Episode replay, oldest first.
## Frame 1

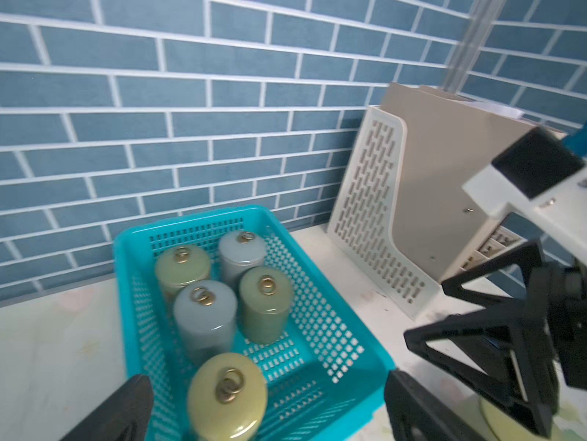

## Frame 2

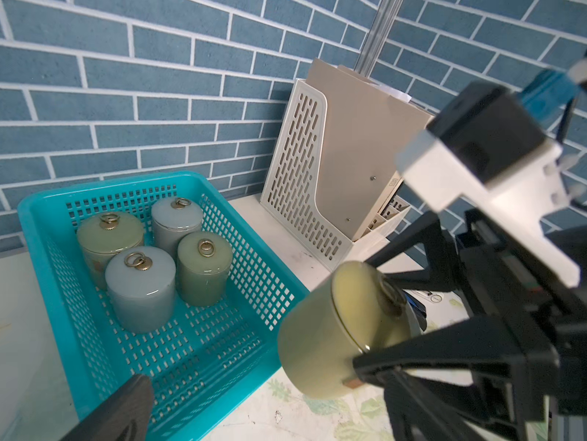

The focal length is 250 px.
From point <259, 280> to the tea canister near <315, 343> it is 22.8 cm.
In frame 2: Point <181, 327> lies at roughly 34.7 cm from the camera.
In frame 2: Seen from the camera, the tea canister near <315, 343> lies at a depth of 16.8 cm.
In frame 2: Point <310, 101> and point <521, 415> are 47.6 cm apart.
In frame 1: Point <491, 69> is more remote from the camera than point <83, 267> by 18.9 cm.
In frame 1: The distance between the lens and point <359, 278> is 53.2 cm.
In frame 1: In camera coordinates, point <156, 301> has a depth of 38.7 cm.
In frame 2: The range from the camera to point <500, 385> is 13.3 cm.
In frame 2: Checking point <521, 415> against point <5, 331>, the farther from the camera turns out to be point <5, 331>.
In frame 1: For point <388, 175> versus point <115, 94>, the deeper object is point <388, 175>.
